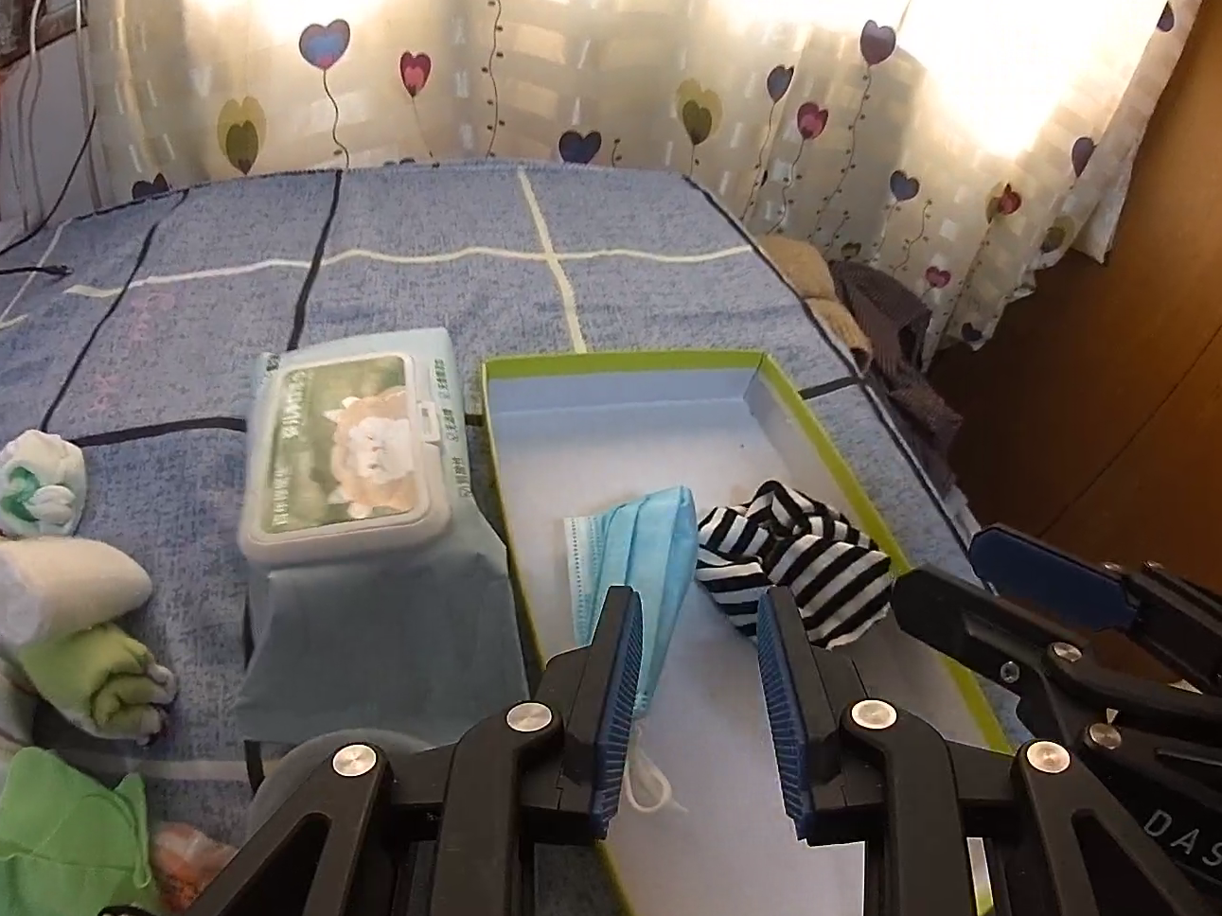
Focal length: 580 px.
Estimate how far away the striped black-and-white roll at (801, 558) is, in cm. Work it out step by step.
Actual size ≈ 6.3 cm
Edge pixels: (732, 623), (845, 518)
Size in the image = √((845 - 732)² + (623 - 518)²) = 154 px
Distance = focal length · actual size / size in the image = 580 · 6.3 / 154 = 23.7 cm
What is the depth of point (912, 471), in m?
0.314
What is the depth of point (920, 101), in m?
0.650
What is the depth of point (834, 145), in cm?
67.5
